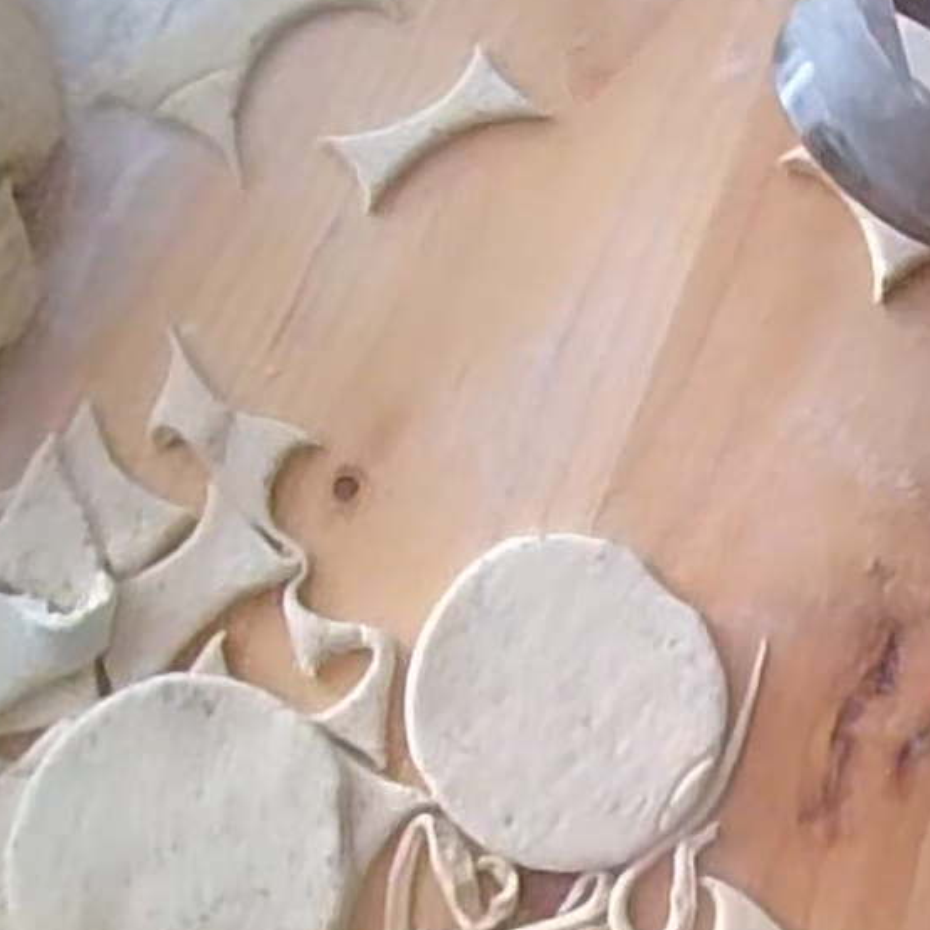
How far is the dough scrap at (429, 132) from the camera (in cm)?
53.7
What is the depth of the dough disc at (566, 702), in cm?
45.9
